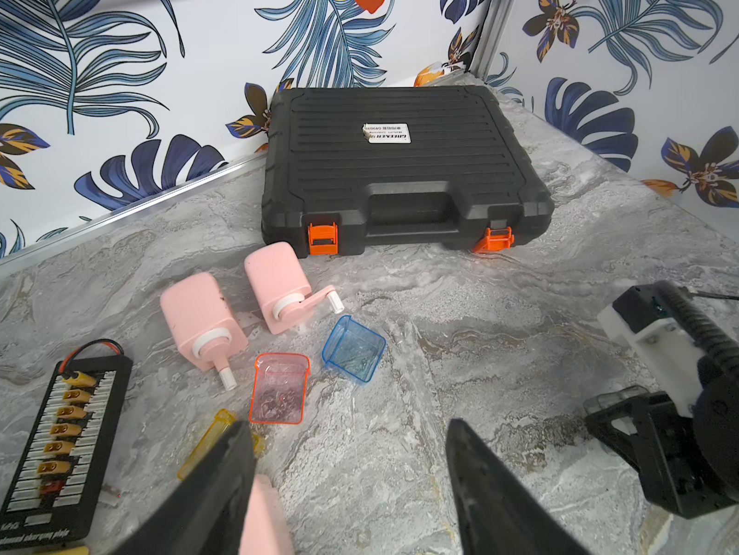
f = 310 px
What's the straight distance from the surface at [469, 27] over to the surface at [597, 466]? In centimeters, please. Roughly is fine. about 77 cm
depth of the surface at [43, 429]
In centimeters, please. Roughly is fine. about 28 cm
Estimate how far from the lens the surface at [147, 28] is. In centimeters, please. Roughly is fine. about 34 cm
